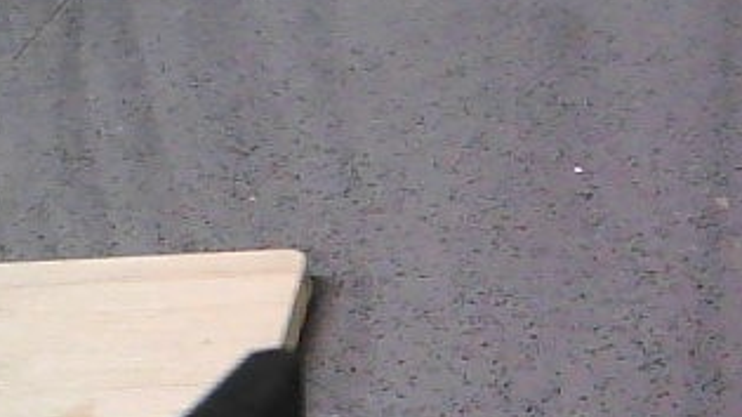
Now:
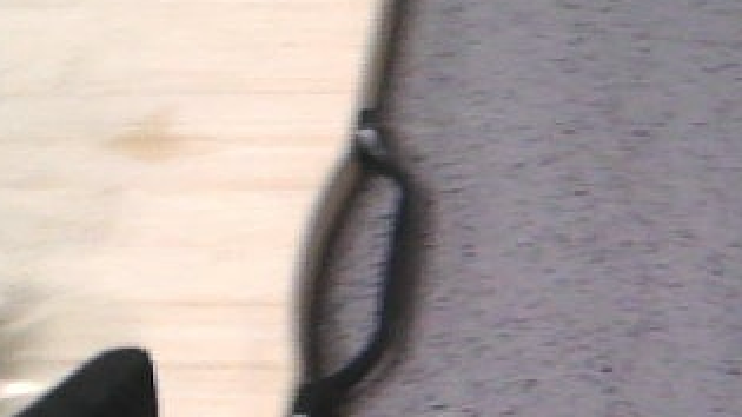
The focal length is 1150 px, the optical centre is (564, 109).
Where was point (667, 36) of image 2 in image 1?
[554, 324]
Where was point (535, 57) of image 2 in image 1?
[435, 347]
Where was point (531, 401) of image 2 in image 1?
out of view
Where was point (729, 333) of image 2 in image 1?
out of view
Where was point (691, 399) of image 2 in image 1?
out of view
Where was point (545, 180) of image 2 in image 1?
out of view
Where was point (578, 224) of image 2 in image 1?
out of view
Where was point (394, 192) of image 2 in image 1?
out of view
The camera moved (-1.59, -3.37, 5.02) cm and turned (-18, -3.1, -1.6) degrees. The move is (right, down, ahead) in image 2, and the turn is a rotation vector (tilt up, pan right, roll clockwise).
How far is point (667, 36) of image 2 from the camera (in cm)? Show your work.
Same point in image 1: (554, 324)
Lens distortion: small
Corrected for the turn = (554, 324) rotated by (18, 3.1, 1.6) degrees = (616, -40)
Parallax in y = -40 − 36 = -76 px
Pixels from centre = -40 − 109 = -149 px
Depth = (focal length × move down − pixels from centre × move ahead) ÷ parallax = (1150 × (-3.37) − (-149) × 5.02) ÷ (-76) = (-3875.5 − (-747.98)) ÷ (-76) = -3127.52 ÷ (-76) = 41.2 cm
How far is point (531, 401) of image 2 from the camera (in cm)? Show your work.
Same point in image 1: out of view, so can't triangulate
Estimated depth ≈ 31.5 cm
